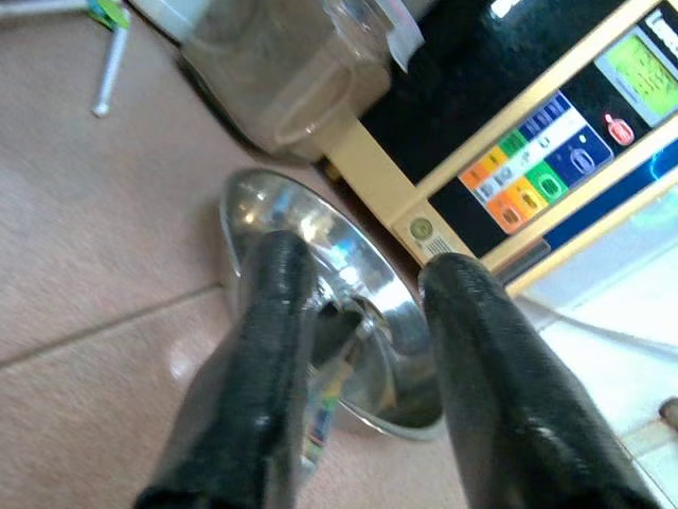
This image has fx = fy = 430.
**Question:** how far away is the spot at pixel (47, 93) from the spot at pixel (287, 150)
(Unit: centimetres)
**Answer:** 16.5 centimetres.

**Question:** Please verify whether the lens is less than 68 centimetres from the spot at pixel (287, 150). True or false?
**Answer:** True.

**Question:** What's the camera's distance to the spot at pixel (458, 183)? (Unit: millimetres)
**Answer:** 366 millimetres.

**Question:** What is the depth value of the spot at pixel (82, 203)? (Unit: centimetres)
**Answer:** 16.2 centimetres.

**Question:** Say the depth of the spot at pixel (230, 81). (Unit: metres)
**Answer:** 0.298 metres.

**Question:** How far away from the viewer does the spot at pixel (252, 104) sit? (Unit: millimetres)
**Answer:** 296 millimetres.

